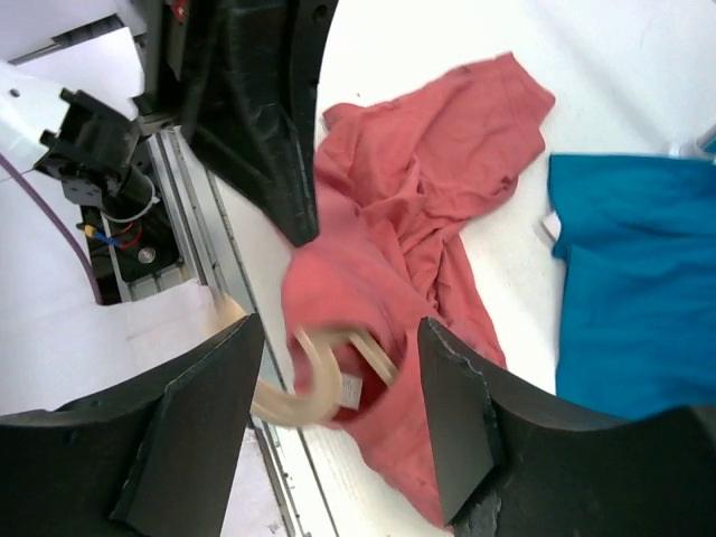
real distance the spot at pixel (237, 90) to the spot at pixel (308, 84) (centimetres)	3.6
estimated 3D distance, the spot at pixel (170, 279) to the spot at pixel (606, 85) (centimetres)	58.0
depth to the spot at pixel (308, 84) (centimetres)	20.0
closest between the spot at pixel (237, 90) and the spot at pixel (477, 225)	spot at pixel (237, 90)
range delta the spot at pixel (342, 437) minus the spot at pixel (141, 391) (centimetres)	33.9
distance the spot at pixel (342, 437) to the spot at pixel (477, 225) (centimetres)	26.7
the spot at pixel (170, 279) camera distance (centimetres)	49.4
sensor-to-spot at pixel (606, 85) distance (centimetres)	54.4
